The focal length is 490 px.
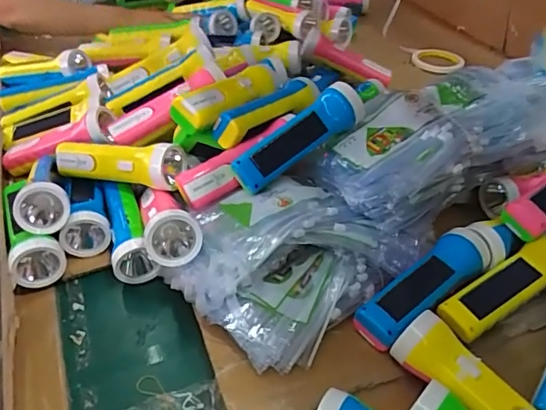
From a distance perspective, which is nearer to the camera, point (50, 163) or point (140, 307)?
point (140, 307)

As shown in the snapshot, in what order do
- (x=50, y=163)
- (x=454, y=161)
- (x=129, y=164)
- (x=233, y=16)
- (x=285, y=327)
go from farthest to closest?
1. (x=233, y=16)
2. (x=50, y=163)
3. (x=129, y=164)
4. (x=454, y=161)
5. (x=285, y=327)

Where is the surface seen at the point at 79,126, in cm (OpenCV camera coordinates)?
(-25.1, -10.2, 63.5)

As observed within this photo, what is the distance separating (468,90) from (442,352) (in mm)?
316

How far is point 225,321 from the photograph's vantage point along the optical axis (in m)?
0.450

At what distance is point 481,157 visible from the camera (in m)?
0.507

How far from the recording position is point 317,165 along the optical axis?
0.570 m

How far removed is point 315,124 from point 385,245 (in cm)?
14.8

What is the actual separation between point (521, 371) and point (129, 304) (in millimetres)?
407

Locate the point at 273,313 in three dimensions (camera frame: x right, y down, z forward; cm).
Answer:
(0.1, 10.1, 45.5)

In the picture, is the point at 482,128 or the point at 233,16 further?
the point at 233,16

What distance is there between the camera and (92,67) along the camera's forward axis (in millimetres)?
766

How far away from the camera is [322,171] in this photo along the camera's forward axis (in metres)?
0.558

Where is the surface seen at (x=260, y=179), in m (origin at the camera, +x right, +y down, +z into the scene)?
(-0.013, -0.027, 0.520)

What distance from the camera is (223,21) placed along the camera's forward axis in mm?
916

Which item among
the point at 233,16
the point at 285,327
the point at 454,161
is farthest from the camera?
the point at 233,16

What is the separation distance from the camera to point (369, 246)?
0.492 meters

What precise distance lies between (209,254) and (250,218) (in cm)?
5.7

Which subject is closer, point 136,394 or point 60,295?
point 136,394

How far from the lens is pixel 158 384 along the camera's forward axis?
0.458 meters

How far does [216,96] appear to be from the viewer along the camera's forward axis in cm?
56.8

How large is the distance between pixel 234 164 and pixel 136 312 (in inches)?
7.49

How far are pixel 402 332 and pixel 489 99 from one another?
0.968 ft
